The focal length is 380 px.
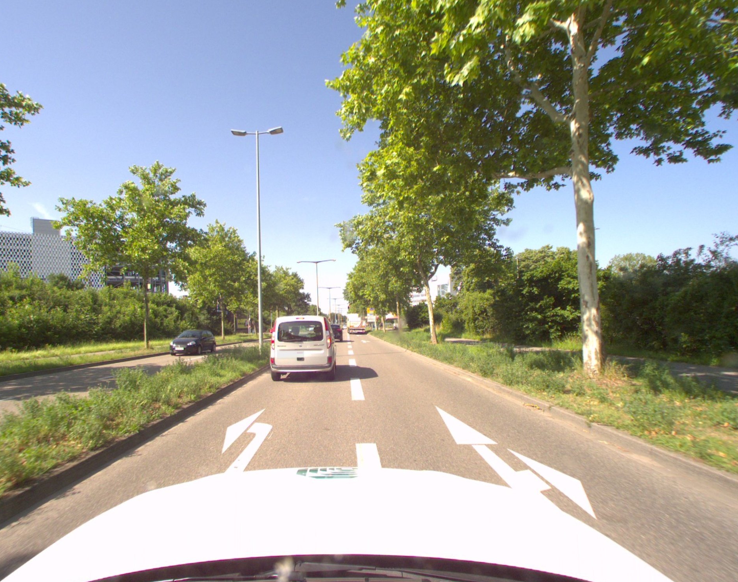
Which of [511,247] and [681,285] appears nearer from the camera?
[681,285]

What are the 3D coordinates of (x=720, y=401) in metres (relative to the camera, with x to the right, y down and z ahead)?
(5.48, 1.76, 6.64)

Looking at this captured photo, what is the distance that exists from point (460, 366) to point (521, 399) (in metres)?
4.39

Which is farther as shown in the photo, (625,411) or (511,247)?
(511,247)

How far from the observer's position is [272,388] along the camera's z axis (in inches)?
344

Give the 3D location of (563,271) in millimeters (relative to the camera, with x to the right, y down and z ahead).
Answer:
(10918, -977, 23559)

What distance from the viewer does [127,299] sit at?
45829 mm

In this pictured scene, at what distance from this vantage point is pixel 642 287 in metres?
16.9

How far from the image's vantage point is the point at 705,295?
1458cm

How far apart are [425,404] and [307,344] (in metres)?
3.52

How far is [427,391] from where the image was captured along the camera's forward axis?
330 inches

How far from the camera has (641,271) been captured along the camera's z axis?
17.4 metres

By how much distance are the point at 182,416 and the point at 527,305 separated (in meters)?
22.9

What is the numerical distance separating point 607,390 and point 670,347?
38.9 feet

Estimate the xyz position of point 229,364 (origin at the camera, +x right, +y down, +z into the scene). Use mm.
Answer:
(-3959, 2044, 10167)

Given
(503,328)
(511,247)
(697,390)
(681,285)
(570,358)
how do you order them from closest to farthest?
(697,390), (570,358), (681,285), (511,247), (503,328)

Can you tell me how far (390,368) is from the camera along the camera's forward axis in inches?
503

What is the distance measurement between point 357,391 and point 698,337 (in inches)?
493

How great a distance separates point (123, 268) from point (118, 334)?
2083 cm

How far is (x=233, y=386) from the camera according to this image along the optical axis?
346 inches

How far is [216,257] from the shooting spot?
3636 cm

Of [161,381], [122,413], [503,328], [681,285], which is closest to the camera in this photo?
[122,413]

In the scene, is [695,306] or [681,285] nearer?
[695,306]
